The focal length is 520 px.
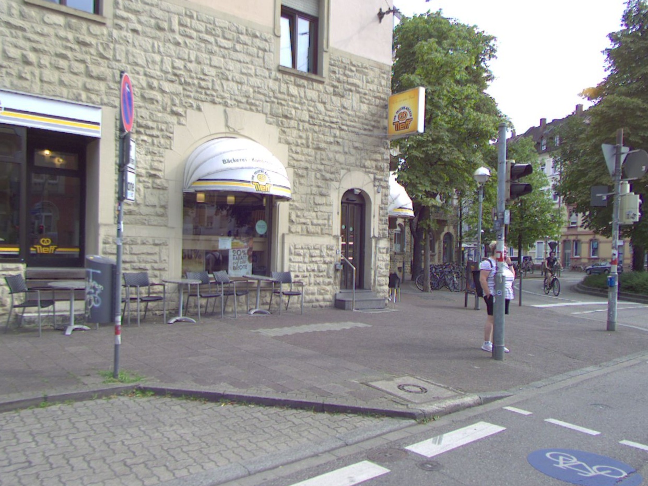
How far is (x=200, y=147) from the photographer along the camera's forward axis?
990 cm

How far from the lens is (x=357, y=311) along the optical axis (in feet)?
38.4

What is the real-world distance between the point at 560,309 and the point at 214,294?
35.9 ft

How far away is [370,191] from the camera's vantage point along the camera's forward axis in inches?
512

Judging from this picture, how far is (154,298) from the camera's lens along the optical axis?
8.49m

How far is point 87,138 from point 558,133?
28.6m

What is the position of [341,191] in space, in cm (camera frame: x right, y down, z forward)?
(38, -117, 1239)

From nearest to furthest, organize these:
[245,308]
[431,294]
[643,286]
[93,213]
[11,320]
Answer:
[11,320] → [93,213] → [245,308] → [431,294] → [643,286]

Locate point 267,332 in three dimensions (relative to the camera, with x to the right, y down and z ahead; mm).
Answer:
(-925, 1382, 8263)

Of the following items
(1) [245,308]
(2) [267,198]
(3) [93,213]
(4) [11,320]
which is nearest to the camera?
(4) [11,320]

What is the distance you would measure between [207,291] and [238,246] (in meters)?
1.36

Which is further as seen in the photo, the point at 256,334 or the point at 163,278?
the point at 163,278

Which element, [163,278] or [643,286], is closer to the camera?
[163,278]

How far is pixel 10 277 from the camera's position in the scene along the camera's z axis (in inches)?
284

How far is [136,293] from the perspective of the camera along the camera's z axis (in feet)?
28.8

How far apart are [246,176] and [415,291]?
11578 millimetres

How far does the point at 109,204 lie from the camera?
8867 mm

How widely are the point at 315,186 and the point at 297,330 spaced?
4185 millimetres

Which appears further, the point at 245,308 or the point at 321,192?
the point at 321,192

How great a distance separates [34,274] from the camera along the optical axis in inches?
316

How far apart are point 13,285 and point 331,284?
22.5 feet

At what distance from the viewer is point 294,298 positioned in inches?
451

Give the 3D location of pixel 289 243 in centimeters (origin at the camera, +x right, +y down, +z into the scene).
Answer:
(-78, 2, 1136)
